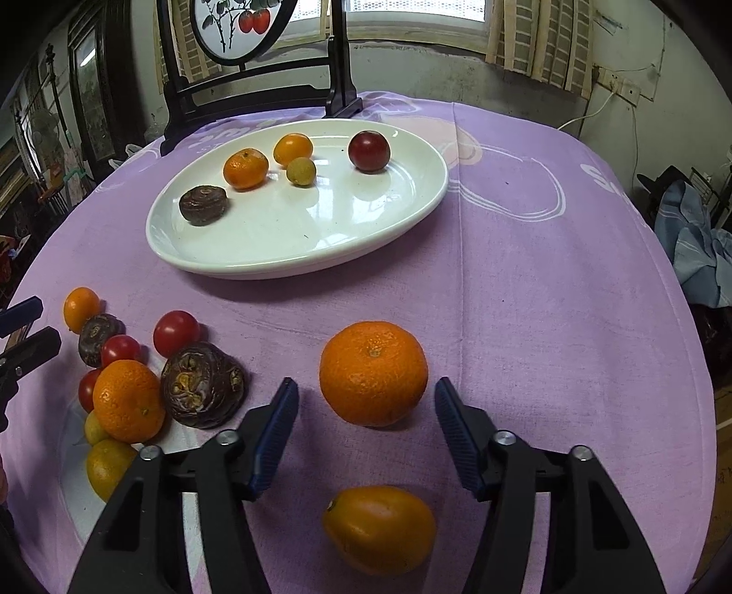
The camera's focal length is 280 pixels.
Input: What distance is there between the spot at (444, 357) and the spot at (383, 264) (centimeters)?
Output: 7.1 cm.
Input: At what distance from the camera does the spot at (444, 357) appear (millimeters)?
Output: 139 mm.
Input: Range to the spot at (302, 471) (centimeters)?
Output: 10.9 cm.
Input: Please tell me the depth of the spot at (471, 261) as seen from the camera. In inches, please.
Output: 6.8 in.
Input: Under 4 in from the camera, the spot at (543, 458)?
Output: Yep.
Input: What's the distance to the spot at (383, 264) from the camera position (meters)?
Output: 0.176 m.
